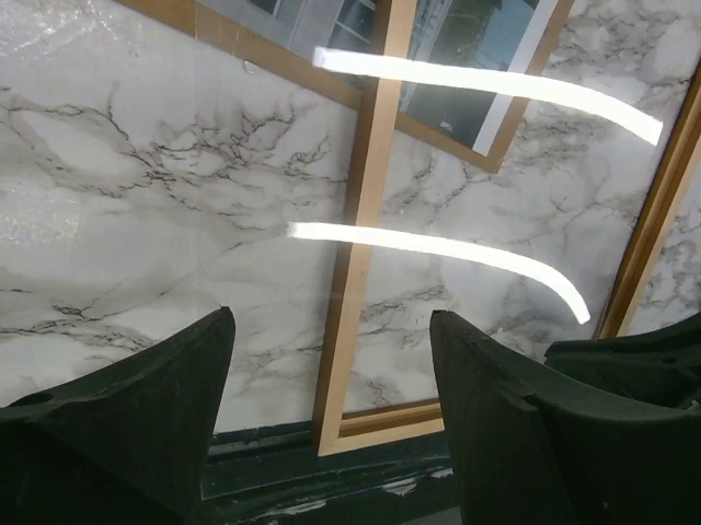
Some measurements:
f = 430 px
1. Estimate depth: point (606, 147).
About 36.3 cm.
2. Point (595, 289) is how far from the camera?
43.1 cm or so.
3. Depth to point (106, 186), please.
About 22.5 cm.
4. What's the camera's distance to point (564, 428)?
About 6.2 cm.
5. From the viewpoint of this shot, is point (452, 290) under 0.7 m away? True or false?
True
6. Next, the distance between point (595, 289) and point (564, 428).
Roughly 42.6 cm.
